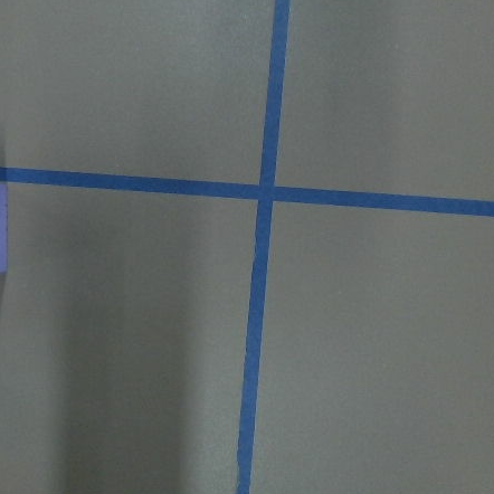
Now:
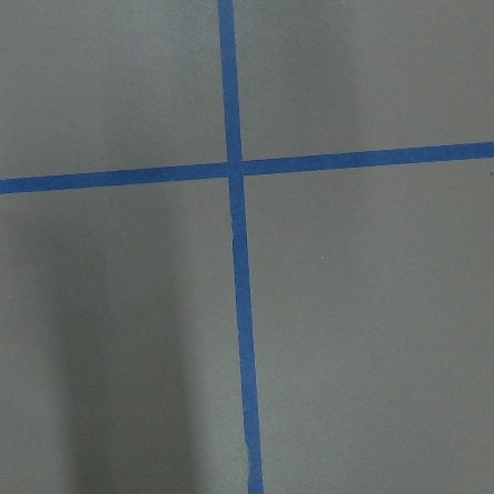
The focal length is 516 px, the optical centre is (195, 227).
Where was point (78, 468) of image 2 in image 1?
[67, 464]
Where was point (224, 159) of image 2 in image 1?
[256, 181]
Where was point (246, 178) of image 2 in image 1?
[275, 203]
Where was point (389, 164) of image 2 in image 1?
[418, 211]
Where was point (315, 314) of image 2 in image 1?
[323, 348]
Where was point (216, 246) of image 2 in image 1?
[235, 266]
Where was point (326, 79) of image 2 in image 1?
[368, 118]
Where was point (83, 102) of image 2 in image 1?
[125, 105]
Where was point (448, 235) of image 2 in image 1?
[466, 289]
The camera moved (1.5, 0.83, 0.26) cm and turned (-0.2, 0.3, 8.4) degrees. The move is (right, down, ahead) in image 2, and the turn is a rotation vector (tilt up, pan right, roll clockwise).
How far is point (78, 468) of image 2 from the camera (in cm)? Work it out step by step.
In image 1: (67, 464)
Lens distortion: small
Without the rotation = (67, 464) rotated by (0.2, -0.3, -8.4) degrees = (100, 478)
Shift in x = 100 - 78 = 22 px
Pixels from centre = 100 - 195 = -95 px
Depth = (focal length × move right - pixels from centre × move ahead) / shift = (516 × 1.5 - (-95) × 0.26) / 22 = (774 - (-24.7)) / 22 = 798.7 / 22 = 36.3 cm
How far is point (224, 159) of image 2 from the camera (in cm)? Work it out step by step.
In image 1: (256, 181)
Lens distortion: small
Without the rotation = (256, 181) rotated by (0.2, -0.3, -8.4) degrees = (246, 171)
Shift in x = 246 - 224 = 22 px
Pixels from centre = 246 - 195 = 51 px
Depth = (focal length × move right - pixels from centre × move ahead) / shift = (516 × 1.5 - 51 × 0.26) / 22 = (774 - 13.26) / 22 = 760.74 / 22 = 34.6 cm
